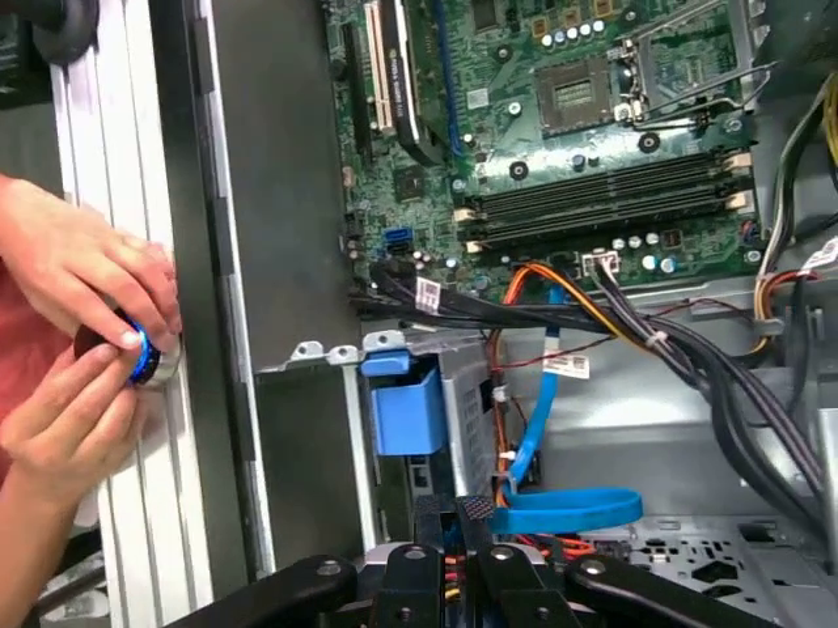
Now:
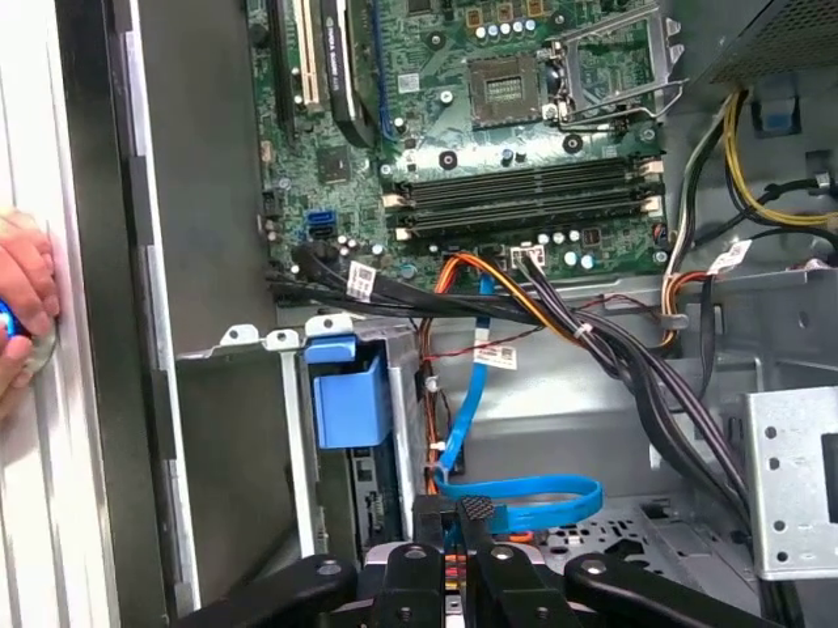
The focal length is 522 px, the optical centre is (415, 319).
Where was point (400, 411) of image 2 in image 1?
[453, 421]
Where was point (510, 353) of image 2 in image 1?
[582, 362]
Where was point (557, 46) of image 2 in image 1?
[628, 44]
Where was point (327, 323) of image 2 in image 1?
[382, 339]
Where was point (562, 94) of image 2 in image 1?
[635, 93]
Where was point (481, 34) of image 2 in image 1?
[547, 42]
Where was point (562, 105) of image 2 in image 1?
[636, 104]
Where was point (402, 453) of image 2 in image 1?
[457, 461]
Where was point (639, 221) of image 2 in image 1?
[727, 219]
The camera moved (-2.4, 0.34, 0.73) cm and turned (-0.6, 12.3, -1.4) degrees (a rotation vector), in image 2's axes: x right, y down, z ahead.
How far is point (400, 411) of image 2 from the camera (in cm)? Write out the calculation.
Match in image 1: (453, 421)
Lens distortion: small
Corrected for the turn = (453, 421) rotated by (0.6, -12.3, 1.4) degrees = (338, 416)
Shift in x = 338 − 400 = -62 px
Pixels from centre = 338 − 415 = -77 px
Depth = (focal length × move right − pixels from centre × move ahead) ÷ shift = (522 × (-2.4) − (-77) × 0.73) ÷ (-62) = (-1252.8 − (-56.21)) ÷ (-62) = -1196.59 ÷ (-62) = 19.3 cm
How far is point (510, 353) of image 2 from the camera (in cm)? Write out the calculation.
Match in image 1: (582, 362)
Lens distortion: small
Corrected for the turn = (582, 362) rotated by (0.6, -12.3, 1.4) degrees = (464, 357)
Shift in x = 464 − 510 = -46 px
Pixels from centre = 464 − 415 = 49 px
Depth = (focal length × move right − pixels from centre × move ahead) ÷ shift = (522 × (-2.4) − 49 × 0.73) ÷ (-46) = (-1252.8 − 35.77) ÷ (-46) = -1288.57 ÷ (-46) = 28.0 cm
